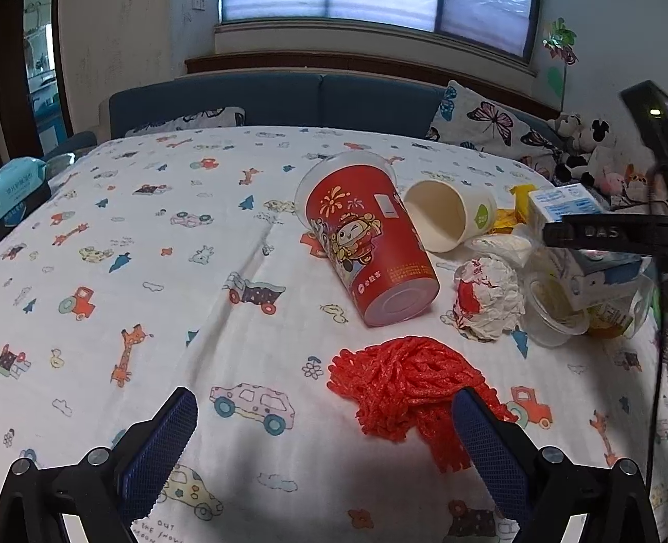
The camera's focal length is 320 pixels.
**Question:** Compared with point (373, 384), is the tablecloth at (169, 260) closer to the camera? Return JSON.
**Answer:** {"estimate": false}

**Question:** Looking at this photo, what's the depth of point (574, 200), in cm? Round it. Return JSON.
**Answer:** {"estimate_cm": 22}

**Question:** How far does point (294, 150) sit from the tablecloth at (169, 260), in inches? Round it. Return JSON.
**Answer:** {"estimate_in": 11}

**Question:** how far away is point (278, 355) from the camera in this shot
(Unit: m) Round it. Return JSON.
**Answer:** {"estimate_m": 0.20}

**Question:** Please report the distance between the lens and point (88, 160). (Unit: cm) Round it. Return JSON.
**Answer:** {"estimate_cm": 47}

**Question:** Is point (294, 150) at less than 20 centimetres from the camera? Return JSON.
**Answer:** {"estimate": false}

